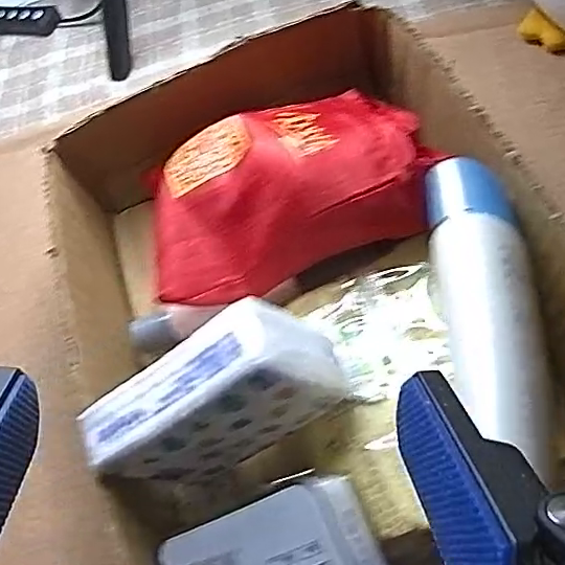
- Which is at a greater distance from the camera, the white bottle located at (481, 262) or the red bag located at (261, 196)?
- That's the red bag.
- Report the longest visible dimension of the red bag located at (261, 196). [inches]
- It's 4.4 inches long.
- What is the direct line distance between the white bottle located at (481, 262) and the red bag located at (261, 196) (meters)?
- Roughly 0.088 meters.
